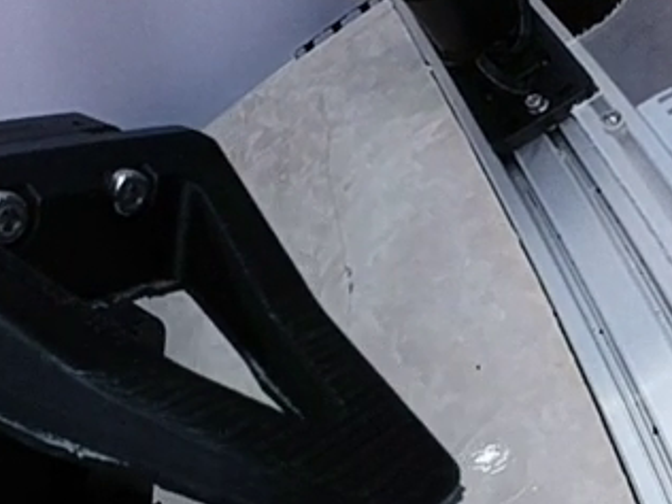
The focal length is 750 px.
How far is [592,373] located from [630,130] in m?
0.134

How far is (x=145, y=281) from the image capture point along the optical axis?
0.371 ft

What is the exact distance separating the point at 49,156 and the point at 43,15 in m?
0.593

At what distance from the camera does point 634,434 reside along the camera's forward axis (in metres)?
0.285

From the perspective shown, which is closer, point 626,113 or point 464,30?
point 626,113

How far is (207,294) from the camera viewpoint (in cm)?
11.0

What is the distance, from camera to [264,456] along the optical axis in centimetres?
7.7

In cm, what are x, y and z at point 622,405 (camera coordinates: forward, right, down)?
(29.6, 12.1, 6.3)

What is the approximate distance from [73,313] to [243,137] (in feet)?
1.693

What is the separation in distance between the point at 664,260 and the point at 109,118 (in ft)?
1.779

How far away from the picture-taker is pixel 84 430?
0.077 metres

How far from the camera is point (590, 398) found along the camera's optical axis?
30.7 centimetres

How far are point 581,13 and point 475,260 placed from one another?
0.180 meters

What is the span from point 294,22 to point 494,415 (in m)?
0.451

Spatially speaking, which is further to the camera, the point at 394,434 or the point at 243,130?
the point at 243,130

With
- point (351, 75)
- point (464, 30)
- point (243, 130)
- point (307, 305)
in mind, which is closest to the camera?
point (307, 305)

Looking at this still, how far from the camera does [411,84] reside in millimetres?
499

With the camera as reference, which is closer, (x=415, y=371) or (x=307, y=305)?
(x=307, y=305)

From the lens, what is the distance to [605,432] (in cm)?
29.5

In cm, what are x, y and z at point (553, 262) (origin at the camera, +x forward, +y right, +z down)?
(35.7, 10.6, 0.4)

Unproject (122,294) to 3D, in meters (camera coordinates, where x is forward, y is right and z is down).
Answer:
(0.111, -0.032, 0.006)

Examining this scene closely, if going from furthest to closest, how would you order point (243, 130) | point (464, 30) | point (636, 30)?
point (243, 130) > point (464, 30) > point (636, 30)

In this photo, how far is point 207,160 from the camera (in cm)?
11.5
